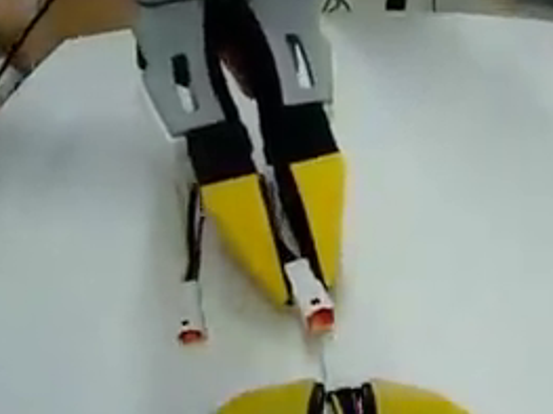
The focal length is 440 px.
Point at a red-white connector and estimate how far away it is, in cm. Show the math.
Location: (314, 307)
Edges: (292, 261), (326, 330)
Apparent size = √((326 − 292)² + (330 − 261)²) = 77 px
Actual size ≈ 2.9 cm
Distance = focal length × actual size ÷ apparent size = 440 × 2.9 ÷ 77 = 16.6 cm
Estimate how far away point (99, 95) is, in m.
0.342
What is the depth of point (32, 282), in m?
0.176
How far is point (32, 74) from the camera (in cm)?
39.5
